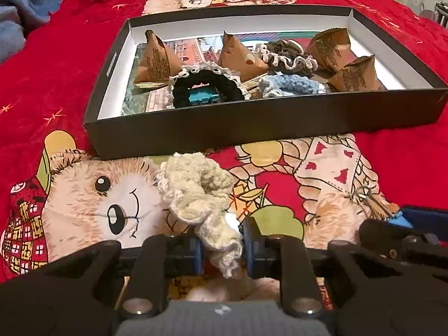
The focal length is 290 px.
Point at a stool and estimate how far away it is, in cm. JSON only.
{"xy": [443, 10], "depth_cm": 78.8}
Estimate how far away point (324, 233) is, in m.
0.162
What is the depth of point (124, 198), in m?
0.186
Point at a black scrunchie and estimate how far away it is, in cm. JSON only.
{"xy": [226, 87], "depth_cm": 23.8}
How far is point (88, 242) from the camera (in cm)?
15.8
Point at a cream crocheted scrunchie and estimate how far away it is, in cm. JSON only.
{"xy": [195, 188], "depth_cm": 12.3}
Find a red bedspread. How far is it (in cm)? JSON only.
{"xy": [38, 94], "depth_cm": 27.5}
